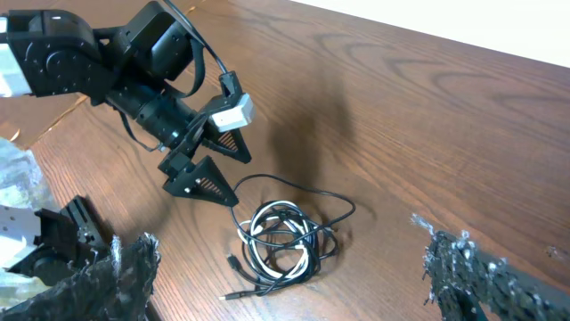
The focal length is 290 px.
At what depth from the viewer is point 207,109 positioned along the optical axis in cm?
34.7

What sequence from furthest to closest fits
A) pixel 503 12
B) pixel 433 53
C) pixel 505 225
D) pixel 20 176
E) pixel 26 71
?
pixel 20 176 > pixel 433 53 > pixel 503 12 > pixel 505 225 > pixel 26 71

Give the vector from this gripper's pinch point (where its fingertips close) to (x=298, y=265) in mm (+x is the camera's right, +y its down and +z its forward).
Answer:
(24, 118, 321)

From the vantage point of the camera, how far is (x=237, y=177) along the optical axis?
1.826 ft

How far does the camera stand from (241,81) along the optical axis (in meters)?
0.702

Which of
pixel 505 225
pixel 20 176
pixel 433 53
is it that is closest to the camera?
pixel 505 225

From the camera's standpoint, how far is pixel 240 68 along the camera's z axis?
73.1cm

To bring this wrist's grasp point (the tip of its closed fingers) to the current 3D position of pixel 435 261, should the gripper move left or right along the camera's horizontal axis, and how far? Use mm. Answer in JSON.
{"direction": "right", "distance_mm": 50}

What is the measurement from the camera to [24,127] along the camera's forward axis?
2.688ft

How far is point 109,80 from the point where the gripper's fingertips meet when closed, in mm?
296

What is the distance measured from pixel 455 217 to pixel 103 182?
707 millimetres

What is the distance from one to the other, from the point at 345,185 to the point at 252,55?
44.4 cm

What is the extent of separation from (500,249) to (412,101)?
27.6 centimetres

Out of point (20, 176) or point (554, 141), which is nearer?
point (554, 141)

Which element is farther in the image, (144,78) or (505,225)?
(505,225)

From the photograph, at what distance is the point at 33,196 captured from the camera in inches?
36.42

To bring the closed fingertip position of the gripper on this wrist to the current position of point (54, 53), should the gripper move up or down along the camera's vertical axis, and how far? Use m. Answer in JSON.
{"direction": "up", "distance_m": 0.131}

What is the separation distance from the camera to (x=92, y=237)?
0.556 meters

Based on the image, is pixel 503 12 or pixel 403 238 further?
pixel 503 12

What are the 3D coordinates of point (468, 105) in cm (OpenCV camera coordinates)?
(31.8, -9.2, 49.0)

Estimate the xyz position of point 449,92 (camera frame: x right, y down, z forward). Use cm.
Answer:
(30.0, -12.0, 51.5)

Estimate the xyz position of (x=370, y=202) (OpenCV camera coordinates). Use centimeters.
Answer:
(13.8, 6.8, 45.3)

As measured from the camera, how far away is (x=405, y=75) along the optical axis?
0.562m

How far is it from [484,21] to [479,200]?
32.9cm

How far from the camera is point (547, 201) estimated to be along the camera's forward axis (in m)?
0.383

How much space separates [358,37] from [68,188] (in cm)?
77.5

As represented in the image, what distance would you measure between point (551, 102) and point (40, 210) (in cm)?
78.6
